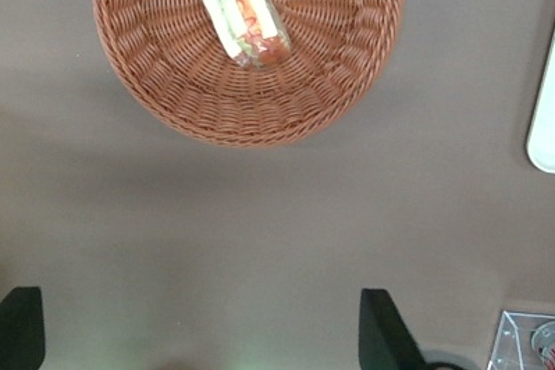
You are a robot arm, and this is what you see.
how far left right up down to get on the basket at 146,34
Answer in inches. Roughly is fine.
=> Left: 4 in and up: 3 in
How far in front of the tool tip does the basket at 146,34 sit along the gripper's axis, ignoring sideways offset? Answer in inches. Roughly is fine.
=> About 17 in
